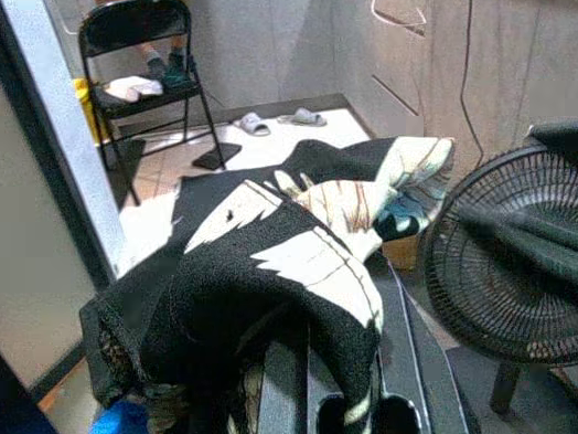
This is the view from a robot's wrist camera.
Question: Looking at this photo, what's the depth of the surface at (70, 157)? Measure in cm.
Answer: 99.2

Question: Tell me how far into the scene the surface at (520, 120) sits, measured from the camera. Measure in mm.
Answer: 910

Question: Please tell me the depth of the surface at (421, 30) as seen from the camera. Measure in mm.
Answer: 1263

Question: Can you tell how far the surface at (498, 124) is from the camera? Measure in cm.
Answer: 98.7

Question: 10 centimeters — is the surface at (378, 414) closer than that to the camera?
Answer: Yep

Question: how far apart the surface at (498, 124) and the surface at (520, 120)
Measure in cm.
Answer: 7.8

